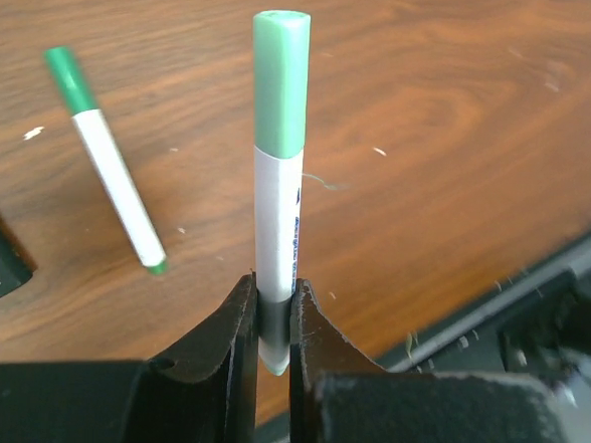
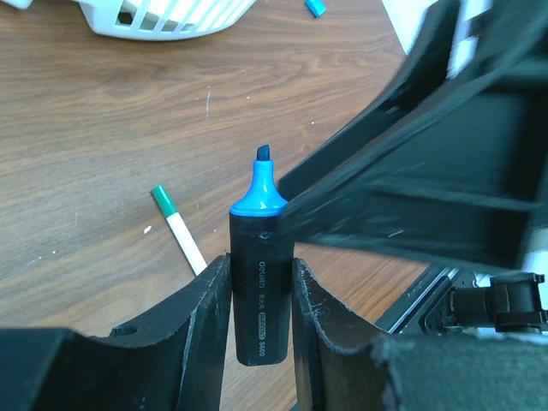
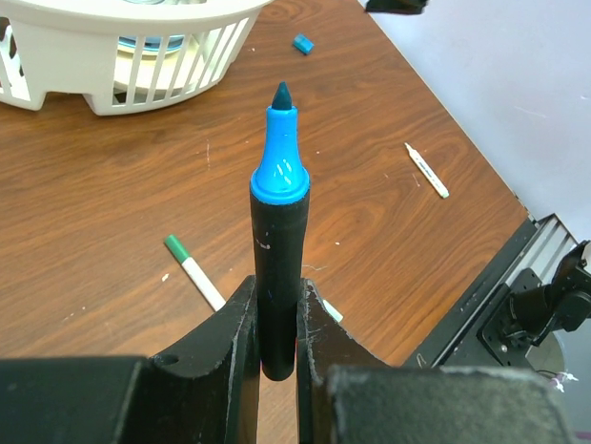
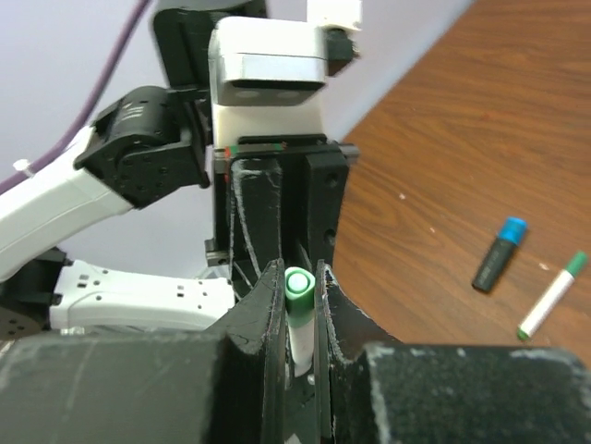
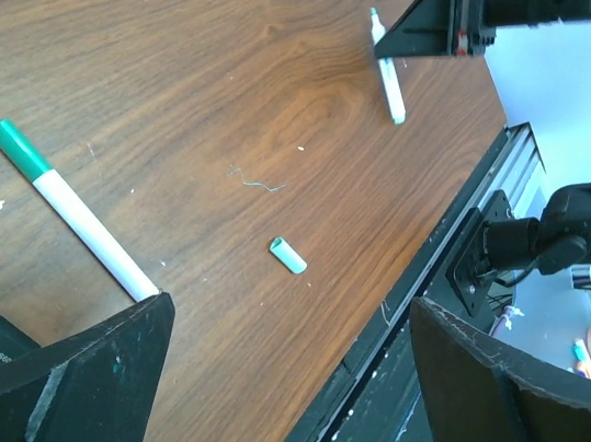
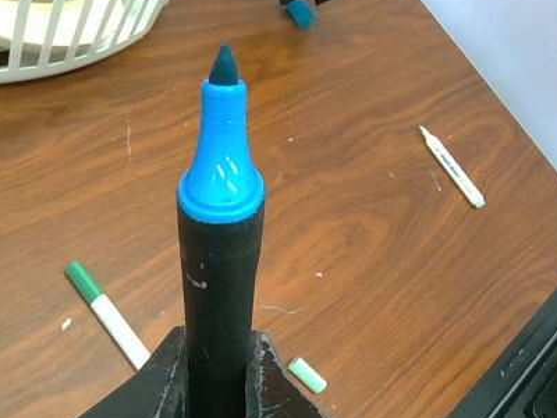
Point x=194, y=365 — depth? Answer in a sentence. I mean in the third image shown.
It's about 68 millimeters away.
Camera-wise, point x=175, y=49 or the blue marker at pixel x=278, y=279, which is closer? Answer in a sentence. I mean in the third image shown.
It looks like the blue marker at pixel x=278, y=279 is nearer.
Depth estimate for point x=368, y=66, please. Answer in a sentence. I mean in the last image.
The camera is 649 millimeters from point x=368, y=66.
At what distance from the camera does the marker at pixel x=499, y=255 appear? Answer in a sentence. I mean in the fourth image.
I'd estimate 438 millimeters.
